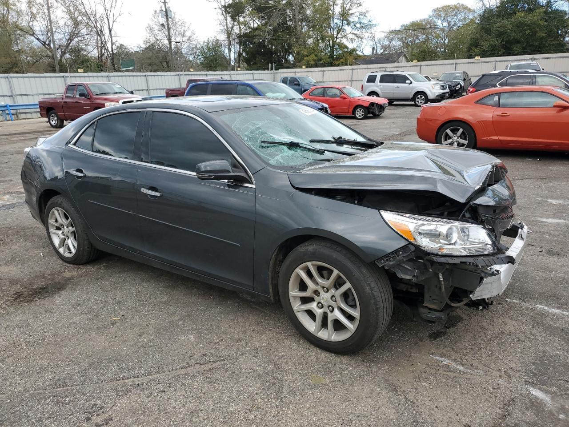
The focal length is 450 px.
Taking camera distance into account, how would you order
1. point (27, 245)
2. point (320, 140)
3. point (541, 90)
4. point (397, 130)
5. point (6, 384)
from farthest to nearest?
point (397, 130), point (541, 90), point (27, 245), point (320, 140), point (6, 384)

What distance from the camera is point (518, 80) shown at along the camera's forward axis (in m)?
15.0

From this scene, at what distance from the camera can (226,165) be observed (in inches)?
121

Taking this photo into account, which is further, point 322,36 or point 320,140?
point 322,36

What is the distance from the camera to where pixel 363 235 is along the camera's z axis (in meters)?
2.60

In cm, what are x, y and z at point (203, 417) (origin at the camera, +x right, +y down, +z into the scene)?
(-43, 109, 239)

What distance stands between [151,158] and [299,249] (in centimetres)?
159

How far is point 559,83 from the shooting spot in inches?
565

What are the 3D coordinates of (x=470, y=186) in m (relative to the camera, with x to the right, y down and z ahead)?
(1.18, -0.17, 2.82)

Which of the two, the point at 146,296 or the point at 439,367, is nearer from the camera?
the point at 439,367

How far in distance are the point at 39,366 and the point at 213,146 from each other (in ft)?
6.16

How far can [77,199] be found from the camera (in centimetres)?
417

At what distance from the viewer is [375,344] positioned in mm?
3002

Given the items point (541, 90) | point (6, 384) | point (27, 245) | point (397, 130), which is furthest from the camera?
point (397, 130)

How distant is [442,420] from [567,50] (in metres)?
50.5

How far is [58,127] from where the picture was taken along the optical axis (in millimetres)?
19078

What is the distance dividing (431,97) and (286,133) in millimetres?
21761

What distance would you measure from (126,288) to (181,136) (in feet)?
4.83

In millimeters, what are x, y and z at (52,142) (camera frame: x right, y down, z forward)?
(-2359, -720, 4531)

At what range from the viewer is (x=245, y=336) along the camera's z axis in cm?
315

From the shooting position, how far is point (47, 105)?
1872 centimetres

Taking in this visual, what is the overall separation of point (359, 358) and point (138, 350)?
1477 mm

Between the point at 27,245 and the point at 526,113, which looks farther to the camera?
the point at 526,113
